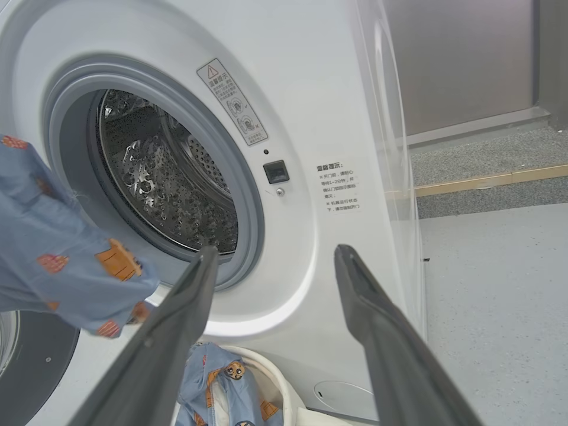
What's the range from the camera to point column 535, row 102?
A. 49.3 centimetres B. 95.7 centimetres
B
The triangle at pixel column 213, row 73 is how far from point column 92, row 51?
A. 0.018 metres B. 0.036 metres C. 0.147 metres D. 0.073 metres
C
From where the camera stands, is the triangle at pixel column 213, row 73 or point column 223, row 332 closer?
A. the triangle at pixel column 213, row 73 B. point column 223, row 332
A
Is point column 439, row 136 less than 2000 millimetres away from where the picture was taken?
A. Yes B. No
A
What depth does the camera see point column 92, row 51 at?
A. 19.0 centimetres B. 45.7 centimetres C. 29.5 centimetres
C
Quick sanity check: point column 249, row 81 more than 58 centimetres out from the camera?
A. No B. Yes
A
